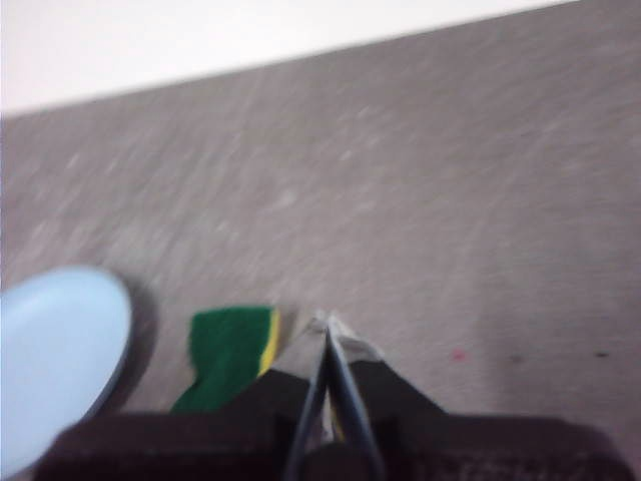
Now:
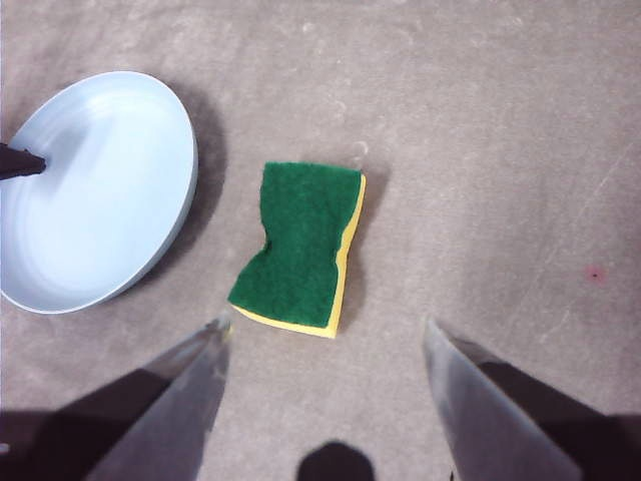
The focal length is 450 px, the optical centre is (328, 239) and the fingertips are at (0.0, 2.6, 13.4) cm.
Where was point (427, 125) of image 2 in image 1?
[320, 275]
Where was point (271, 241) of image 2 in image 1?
[199, 378]
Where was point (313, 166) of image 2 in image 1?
[233, 309]
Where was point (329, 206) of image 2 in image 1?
[246, 338]
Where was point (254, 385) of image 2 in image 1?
out of view
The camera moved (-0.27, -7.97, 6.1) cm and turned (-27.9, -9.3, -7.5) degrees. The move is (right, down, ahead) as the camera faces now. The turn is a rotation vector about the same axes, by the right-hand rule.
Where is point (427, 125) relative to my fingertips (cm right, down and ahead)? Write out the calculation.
In image 1: (320, 275)
Lens distortion: small
Corrected for the turn = (320, 275) rotated by (27.9, 9.3, 7.5) degrees = (408, 48)
Disparity in y = 48 - 125 = -77 px
Pixels from centre = 48 - 239 = -191 px
Depth = (focal length · move down - pixels from centre · move ahead) / disparity = (450 · (-7.97) - (-191) · 6.1) / (-77) = (-3586.5 - (-1165.1)) / (-77) = -2421.4 / (-77) = 31.4 cm
Right of the camera = (x - centre x) · depth / focal length = (427 - 328) · 31.4 / 450 = 6.9 cm
Down from the camera = (y - centre y) · depth / focal length = (125 - 239) · 31.4 / 450 = -8.0 cm
Offset = (right, down, depth) - fingertips = (6.9, -8.0, 31.4) - (0.0, 2.6, 13.4) = (6.9, -10.6, 18.0) cm
Is that point where the fingertips would close? no
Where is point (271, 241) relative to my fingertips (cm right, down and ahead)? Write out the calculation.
In image 1: (199, 378)
Lens distortion: small
Corrected for the turn = (199, 378) rotated by (27.9, 9.3, 7.5) degrees = (276, 141)
Disparity in y = 141 - 241 = -100 px
Pixels from centre = 141 - 239 = -98 px
Depth = (focal length · move down - pixels from centre · move ahead) / disparity = (450 · (-7.97) - (-98) · 6.1) / (-100) = (-3586.5 - (-597.8)) / (-100) = -2988.7 / (-100) = 29.9 cm
Right of the camera = (x - centre x) · depth / focal length = (271 - 328) · 29.9 / 450 = -3.8 cm
Down from the camera = (y - centre y) · depth / focal length = (241 - 239) · 29.9 / 450 = 0.1 cm
Offset = (right, down, depth) - fingertips = (-3.8, 0.1, 29.9) - (0.0, 2.6, 13.4) = (-3.8, -2.5, 16.5) cm
Is that point where the fingertips would close? no
